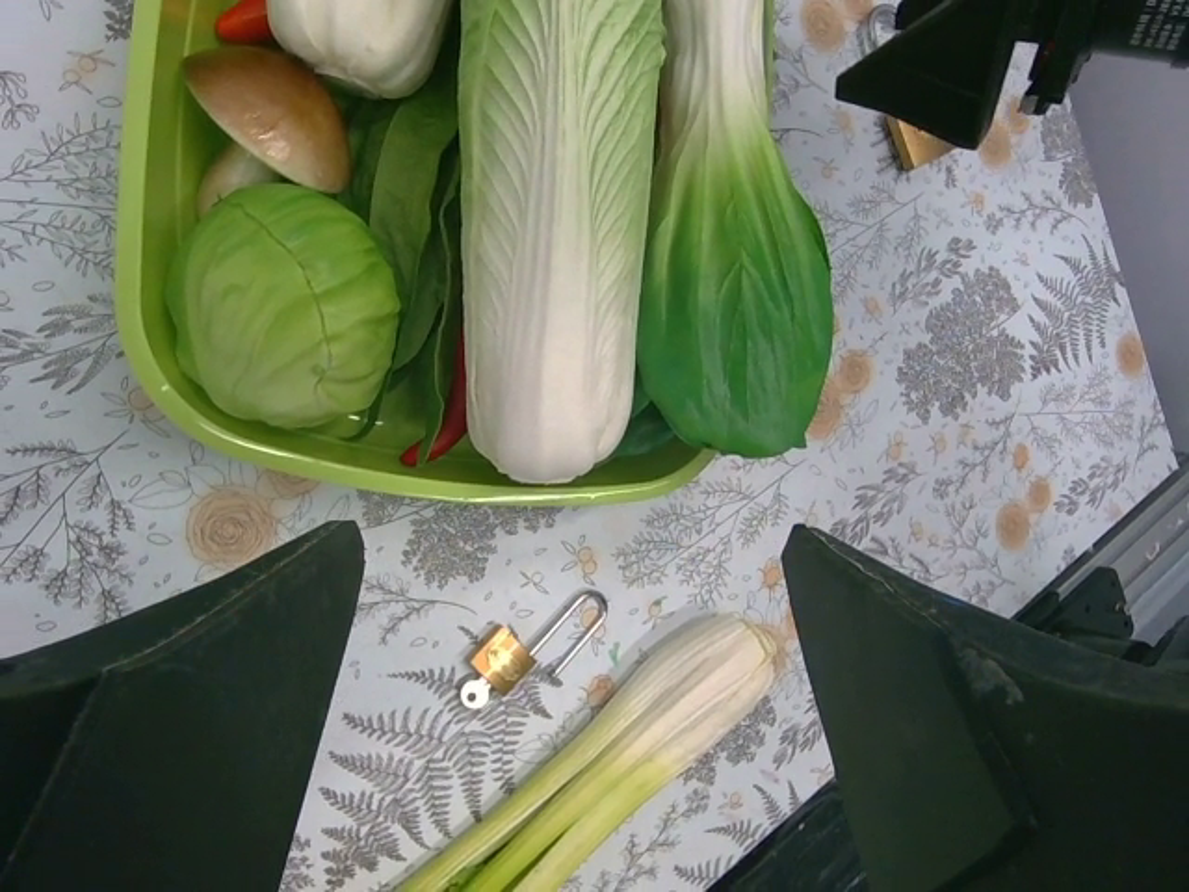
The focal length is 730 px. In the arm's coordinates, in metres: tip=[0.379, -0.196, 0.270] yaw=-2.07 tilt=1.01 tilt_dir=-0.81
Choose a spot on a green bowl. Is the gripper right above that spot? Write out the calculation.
Green bowl: pixel (171, 140)
Spot straight below the gripper: (368, 514)
Offset right in the picture ≈ -0.091 m
Offset up in the picture ≈ 0.154 m
Picture right, in the arm's axes = (cos(yaw), sin(yaw)) = (cos(-2.07), sin(-2.07)) = (-0.479, -0.878)
Picture up, in the arm's axes = (-sin(yaw), cos(yaw)) = (0.878, -0.479)
Move = offset right × picture right + offset up × picture up = -0.091 × (-0.479, -0.878) + 0.154 × (0.878, -0.479) = (0.179, 0.006) m
Goal = tip + move = (0.379, -0.196) + (0.179, 0.006) = (0.558, -0.190) m
Length of the move = √(0.179² + 0.006²) = 0.179 m
Lined up (within 0.02 m)? 0.179 ≥ 0.02, so no
